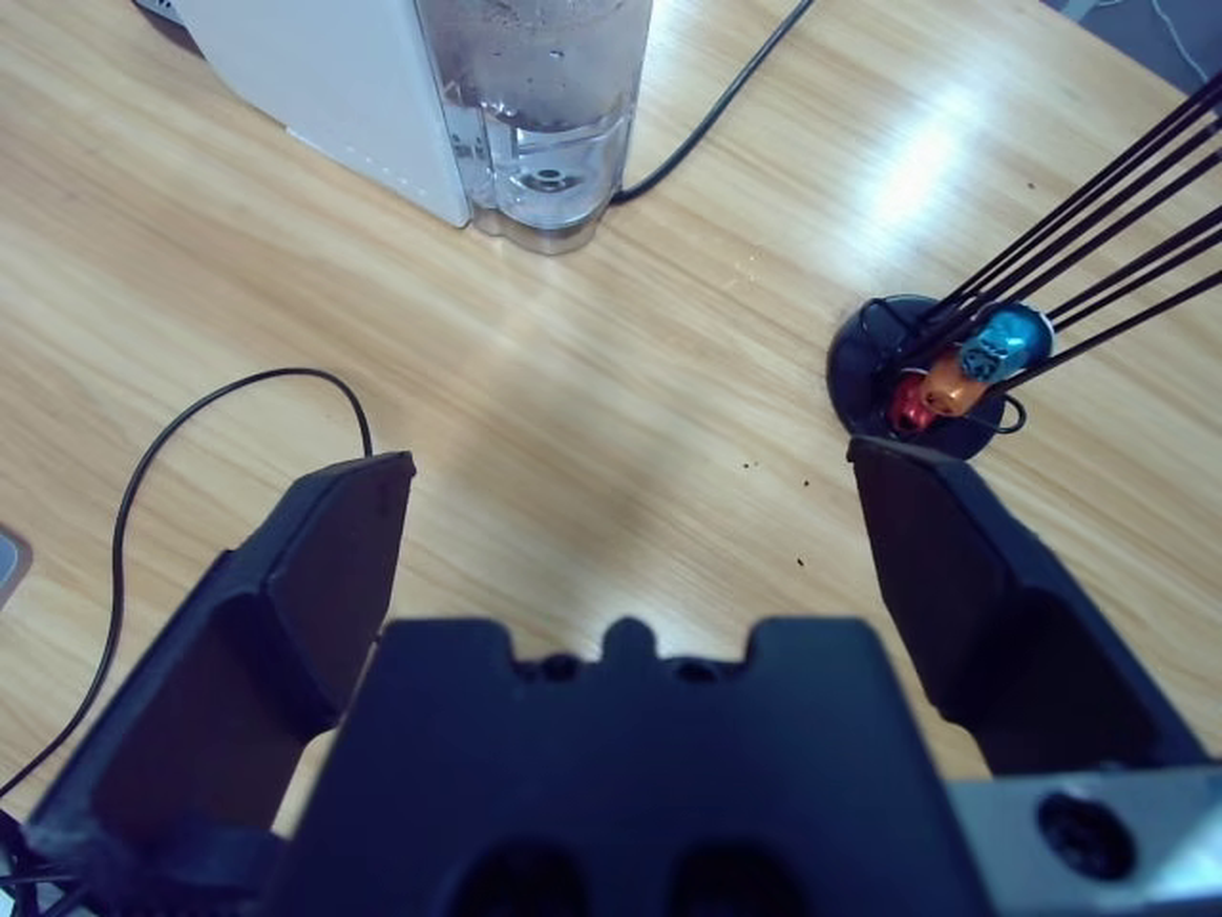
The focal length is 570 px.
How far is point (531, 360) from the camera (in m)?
0.328
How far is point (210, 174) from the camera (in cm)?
32.9
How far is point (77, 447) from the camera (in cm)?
29.3
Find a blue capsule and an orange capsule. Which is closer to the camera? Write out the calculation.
Blue capsule: at (1012, 342), depth: about 24.3 cm
Orange capsule: at (948, 392), depth: about 27.6 cm
Depths: 24.3 < 27.6
Closer: blue capsule
